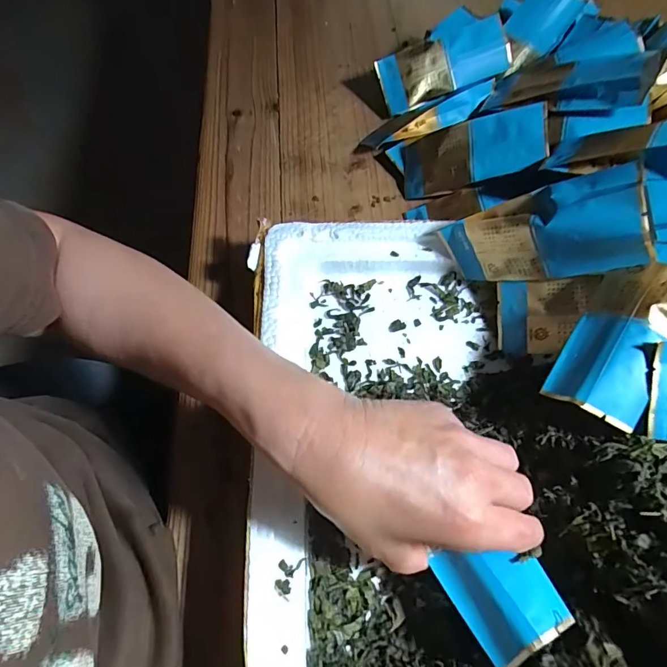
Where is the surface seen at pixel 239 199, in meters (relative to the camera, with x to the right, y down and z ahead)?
(-0.093, -0.133, 0.433)

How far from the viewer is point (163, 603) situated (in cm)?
25.2

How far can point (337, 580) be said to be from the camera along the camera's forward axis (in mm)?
264

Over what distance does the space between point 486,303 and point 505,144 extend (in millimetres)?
140

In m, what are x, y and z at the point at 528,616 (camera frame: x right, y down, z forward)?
(0.095, 0.138, 0.213)

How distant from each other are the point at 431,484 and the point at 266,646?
129 millimetres

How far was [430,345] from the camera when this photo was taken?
1.120 ft

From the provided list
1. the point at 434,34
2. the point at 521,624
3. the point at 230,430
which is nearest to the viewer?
the point at 521,624

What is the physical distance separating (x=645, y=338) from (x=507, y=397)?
0.294 ft

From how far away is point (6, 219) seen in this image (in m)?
0.227

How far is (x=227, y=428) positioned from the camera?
32.8 cm

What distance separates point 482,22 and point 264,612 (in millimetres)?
554

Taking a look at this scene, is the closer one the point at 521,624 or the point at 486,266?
the point at 521,624

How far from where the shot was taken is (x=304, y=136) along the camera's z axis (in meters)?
0.482

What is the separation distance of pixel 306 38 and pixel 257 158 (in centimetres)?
23.7

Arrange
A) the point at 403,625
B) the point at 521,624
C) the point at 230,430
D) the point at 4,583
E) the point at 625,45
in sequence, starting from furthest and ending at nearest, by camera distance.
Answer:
the point at 625,45 → the point at 230,430 → the point at 403,625 → the point at 521,624 → the point at 4,583

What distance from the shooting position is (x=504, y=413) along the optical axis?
301 mm

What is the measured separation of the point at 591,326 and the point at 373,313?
152 mm

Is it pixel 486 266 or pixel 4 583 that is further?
pixel 486 266

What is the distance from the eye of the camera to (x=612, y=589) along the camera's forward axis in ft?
0.715

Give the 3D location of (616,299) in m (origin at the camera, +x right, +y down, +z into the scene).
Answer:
(0.176, -0.021, 0.272)

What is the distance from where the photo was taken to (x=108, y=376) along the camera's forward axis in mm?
474

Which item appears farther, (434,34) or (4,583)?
(434,34)
